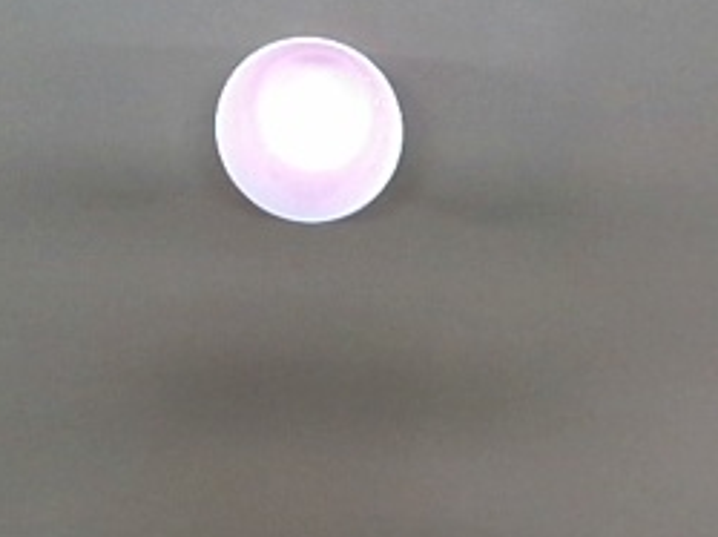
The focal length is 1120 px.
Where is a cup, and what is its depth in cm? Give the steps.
Pixel: (308, 127)
Edge pixels: (216, 130), (403, 130)
Apparent size = 403 − 216 = 187 px
True size ≈ 7.9 cm
Distance from the camera = focal length × true size ÷ apparent size = 1120 × 7.9 ÷ 187 = 47.3 cm
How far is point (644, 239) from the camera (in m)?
0.562
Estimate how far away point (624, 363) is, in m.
0.579
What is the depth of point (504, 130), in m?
0.541
